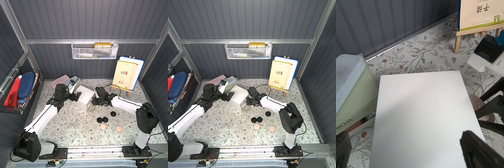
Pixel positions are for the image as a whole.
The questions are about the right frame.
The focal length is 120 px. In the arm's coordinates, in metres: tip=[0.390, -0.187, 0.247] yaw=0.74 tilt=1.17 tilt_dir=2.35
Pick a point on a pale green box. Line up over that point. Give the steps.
Pale green box: pixel (350, 111)
Going straight down, the gripper lands at: (411, 153)
Gap right in the image ≈ -0.135 m
Gap up in the image ≈ 0.081 m
Image right, in the arm's axes = (cos(yaw), sin(yaw)) = (cos(0.74), sin(0.74)) = (0.738, 0.674)
Image up, in the arm's axes = (-sin(yaw), cos(yaw)) = (-0.674, 0.738)
Move = gap right · image right + gap up · image up = -0.135 · (0.738, 0.674) + 0.081 · (-0.674, 0.738) = (-0.154, -0.031) m
Goal = tip + move = (0.390, -0.187) + (-0.154, -0.031) = (0.236, -0.218) m
Length of the move = √((-0.154)² + (-0.031)²) = 0.157 m
Lined up already (within 0.02 m)? 0.157 ≥ 0.02, so no
